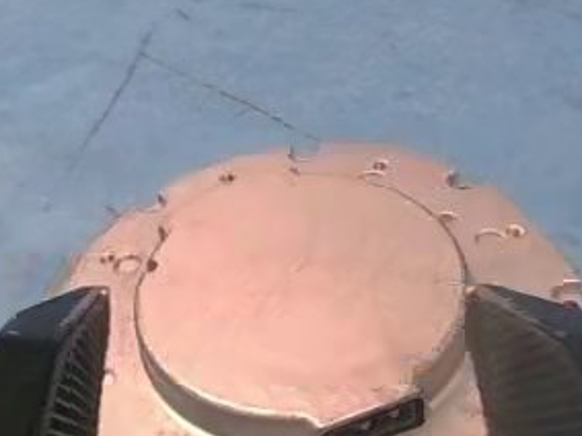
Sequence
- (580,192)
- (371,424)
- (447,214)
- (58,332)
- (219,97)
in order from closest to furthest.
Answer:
1. (58,332)
2. (371,424)
3. (447,214)
4. (580,192)
5. (219,97)

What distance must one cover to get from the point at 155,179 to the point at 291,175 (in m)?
0.084

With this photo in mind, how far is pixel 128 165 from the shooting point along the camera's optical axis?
247 millimetres

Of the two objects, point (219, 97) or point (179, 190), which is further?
point (219, 97)

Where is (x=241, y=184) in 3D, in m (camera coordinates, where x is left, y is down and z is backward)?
(0.010, -0.007, -0.166)

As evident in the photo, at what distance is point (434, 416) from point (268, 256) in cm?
4.1

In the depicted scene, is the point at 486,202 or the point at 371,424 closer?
the point at 371,424

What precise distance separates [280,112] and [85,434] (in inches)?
7.07

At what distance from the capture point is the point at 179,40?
290 millimetres

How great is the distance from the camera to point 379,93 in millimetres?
255

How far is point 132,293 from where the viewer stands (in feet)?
0.512

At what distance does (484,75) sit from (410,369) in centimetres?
14.8

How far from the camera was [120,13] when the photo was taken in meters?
0.310

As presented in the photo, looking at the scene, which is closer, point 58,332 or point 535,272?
point 58,332

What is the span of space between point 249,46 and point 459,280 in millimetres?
162

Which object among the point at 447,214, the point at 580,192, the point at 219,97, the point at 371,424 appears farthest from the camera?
the point at 219,97

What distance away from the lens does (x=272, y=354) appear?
0.440ft

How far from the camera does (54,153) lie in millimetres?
256

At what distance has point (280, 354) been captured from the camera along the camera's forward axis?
13.4 centimetres

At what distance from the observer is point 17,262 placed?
0.225 meters

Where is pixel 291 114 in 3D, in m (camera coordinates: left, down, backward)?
(0.000, -0.032, -0.253)

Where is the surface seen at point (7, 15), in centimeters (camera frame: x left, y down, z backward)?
(11.7, -8.4, -32.5)

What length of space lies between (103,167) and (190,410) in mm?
130
